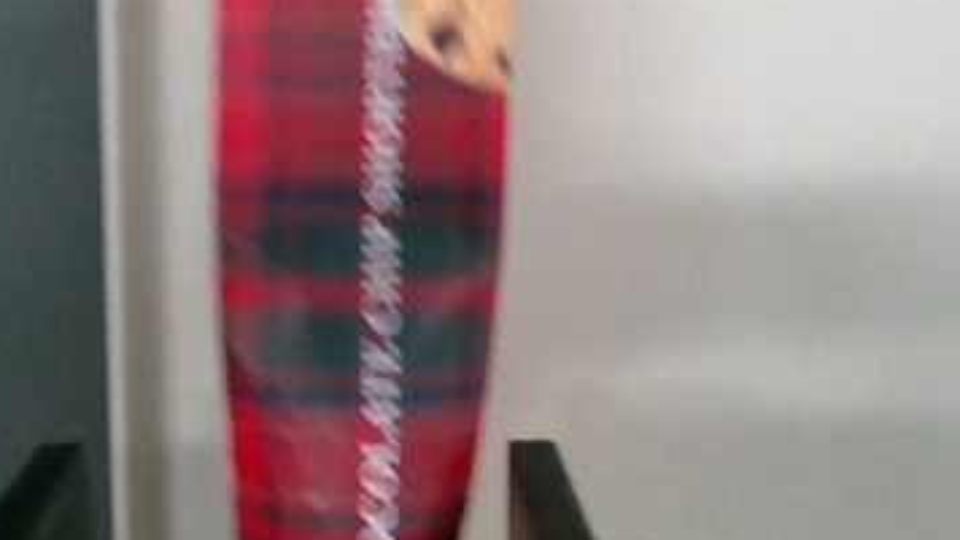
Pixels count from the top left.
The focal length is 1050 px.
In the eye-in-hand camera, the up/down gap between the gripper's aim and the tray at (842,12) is 6.8 centimetres up.
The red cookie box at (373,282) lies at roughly 13.2 centimetres from the camera.
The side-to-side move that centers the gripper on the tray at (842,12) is 11.2 centimetres right.
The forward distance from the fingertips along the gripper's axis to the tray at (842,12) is 6.5 centimetres.
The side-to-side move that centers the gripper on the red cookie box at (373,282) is 1.3 centimetres right.
